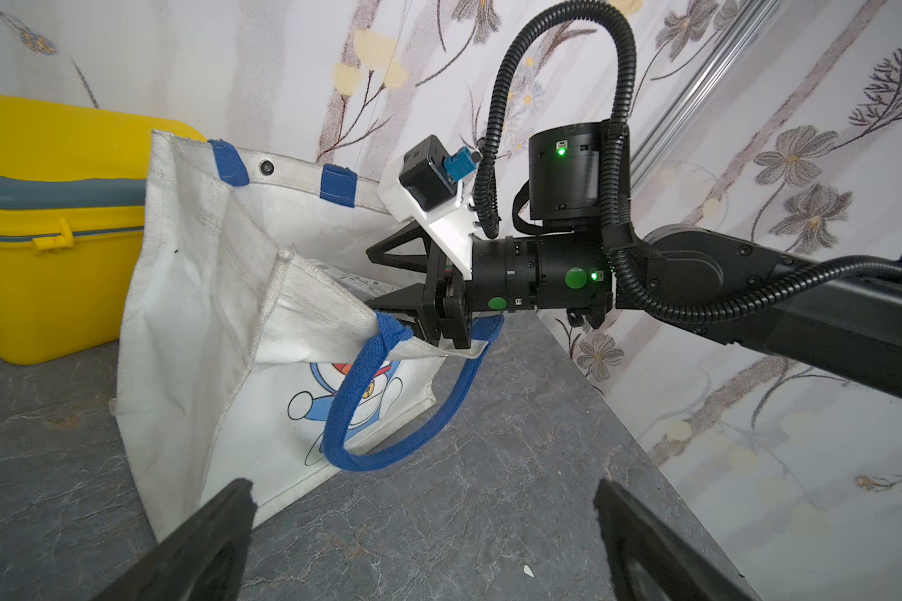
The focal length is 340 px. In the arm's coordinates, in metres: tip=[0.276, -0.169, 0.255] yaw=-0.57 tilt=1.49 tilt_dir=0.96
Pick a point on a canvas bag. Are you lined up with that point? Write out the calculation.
Canvas bag: pixel (182, 317)
Going straight down, the gripper lands: below the picture
Offset right in the picture: about -0.128 m
Offset up in the picture: about 0.137 m
Picture right, in the arm's axes = (cos(yaw), sin(yaw)) = (cos(-0.57), sin(-0.57)) = (0.842, -0.540)
Picture up, in the arm's axes = (-sin(yaw), cos(yaw)) = (0.540, 0.842)
Move = offset right * picture right + offset up * picture up = -0.128 * (0.842, -0.540) + 0.137 * (0.540, 0.842) = (-0.034, 0.184) m
Target = tip + move = (0.276, -0.169) + (-0.034, 0.184) = (0.242, 0.015) m
Distance to move = sqrt((-0.034)^2 + 0.184^2) = 0.187 m
Lined up (within 0.02 m)? 0.187 >= 0.02, so no
